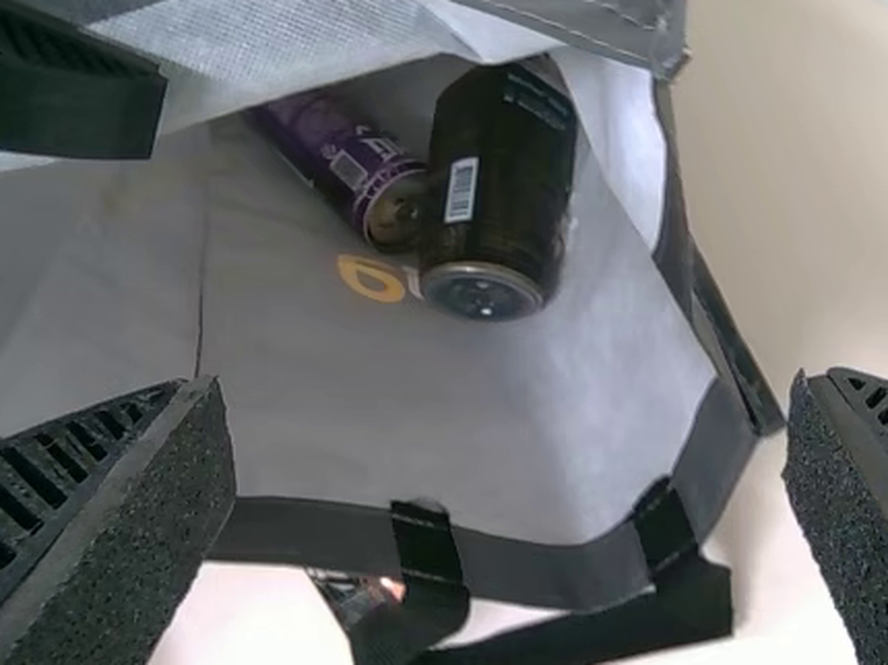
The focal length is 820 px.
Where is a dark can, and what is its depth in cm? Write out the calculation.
Location: (504, 127)
Edges: (430, 181), (568, 196)
Size in pixels = √((568 - 430)² + (196 - 181)²) = 139 px
Real size ≈ 6.7 cm
Distance from the camera = focal length · real size / size in pixels = 820 · 6.7 / 139 = 39.5 cm
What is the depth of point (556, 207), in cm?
40.0
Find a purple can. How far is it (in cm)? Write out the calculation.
Location: (343, 157)
Edges: (320, 191), (379, 131)
Size in pixels = √((379 - 320)² + (191 - 131)²) = 84 px
Real size ≈ 4.7 cm
Distance from the camera = focal length · real size / size in pixels = 820 · 4.7 / 84 = 45.9 cm
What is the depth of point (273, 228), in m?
0.407
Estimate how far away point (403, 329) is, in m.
0.390
